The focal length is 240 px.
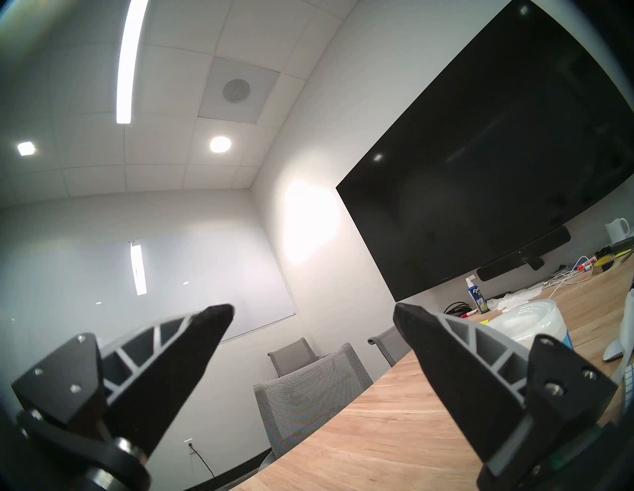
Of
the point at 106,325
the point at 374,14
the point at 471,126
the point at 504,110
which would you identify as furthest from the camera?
the point at 106,325

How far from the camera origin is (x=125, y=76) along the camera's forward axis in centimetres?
128.9

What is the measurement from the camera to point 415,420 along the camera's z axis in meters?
0.511

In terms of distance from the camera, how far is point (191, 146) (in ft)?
7.418

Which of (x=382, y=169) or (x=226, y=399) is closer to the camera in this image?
(x=382, y=169)

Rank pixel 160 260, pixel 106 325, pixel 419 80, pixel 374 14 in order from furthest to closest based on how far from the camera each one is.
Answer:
pixel 160 260
pixel 106 325
pixel 374 14
pixel 419 80

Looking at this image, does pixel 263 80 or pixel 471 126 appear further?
pixel 263 80

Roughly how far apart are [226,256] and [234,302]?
1.740ft

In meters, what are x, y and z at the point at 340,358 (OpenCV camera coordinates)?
(0.107, 0.484, 0.995)

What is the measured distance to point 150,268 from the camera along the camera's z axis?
2.211m

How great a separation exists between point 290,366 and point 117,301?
172.7 cm

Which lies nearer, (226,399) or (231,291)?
(226,399)

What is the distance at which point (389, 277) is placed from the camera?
1591 mm

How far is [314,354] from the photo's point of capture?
2.614 m

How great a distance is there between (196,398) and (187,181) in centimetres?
225.5

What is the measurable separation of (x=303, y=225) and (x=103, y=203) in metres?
2.134

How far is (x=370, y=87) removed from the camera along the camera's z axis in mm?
1615

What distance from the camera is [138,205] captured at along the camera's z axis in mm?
2409

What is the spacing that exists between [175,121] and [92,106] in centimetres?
69.1

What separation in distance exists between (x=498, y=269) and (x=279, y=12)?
2.156 m

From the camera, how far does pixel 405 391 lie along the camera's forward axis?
0.701 m

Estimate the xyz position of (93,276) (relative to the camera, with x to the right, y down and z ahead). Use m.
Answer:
(-2.033, 0.296, 1.892)

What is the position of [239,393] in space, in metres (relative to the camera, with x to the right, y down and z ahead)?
(-0.705, 1.384, 2.085)
